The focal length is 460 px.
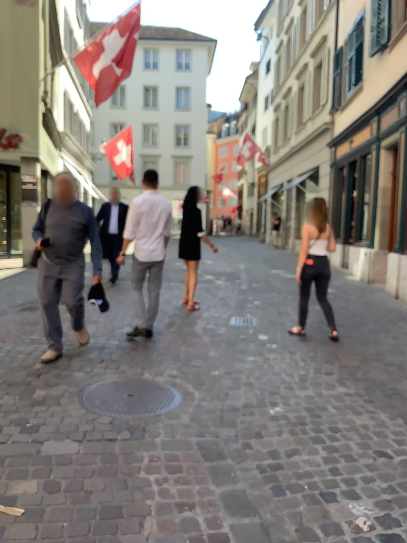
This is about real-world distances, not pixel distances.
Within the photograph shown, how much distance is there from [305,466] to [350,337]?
2762mm

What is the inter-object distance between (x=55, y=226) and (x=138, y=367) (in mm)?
1411

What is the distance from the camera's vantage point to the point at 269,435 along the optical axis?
9.12 ft

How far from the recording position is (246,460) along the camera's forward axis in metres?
2.49

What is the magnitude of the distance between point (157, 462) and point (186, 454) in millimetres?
187

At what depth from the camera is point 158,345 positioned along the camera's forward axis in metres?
4.59

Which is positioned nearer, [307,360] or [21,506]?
[21,506]

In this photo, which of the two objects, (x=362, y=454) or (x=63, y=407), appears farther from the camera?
(x=63, y=407)

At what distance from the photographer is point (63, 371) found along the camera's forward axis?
146 inches

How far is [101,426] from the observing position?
279cm

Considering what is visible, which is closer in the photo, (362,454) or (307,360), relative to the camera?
(362,454)

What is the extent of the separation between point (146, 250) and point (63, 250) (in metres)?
0.97

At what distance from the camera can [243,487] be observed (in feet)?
7.39

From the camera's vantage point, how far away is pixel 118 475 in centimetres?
228

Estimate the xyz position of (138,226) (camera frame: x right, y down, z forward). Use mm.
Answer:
(-691, -445, 4723)

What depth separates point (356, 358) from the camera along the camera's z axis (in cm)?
428

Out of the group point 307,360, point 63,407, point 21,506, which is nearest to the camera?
point 21,506

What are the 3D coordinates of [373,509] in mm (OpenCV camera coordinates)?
(778, 1102, 2098)

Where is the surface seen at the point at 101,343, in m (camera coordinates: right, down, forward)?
(-1.02, 0.73, 4.52)

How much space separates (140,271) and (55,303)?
1.04m

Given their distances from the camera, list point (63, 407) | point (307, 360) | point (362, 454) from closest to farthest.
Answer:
1. point (362, 454)
2. point (63, 407)
3. point (307, 360)

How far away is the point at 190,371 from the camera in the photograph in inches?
153

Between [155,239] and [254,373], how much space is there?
1.73m
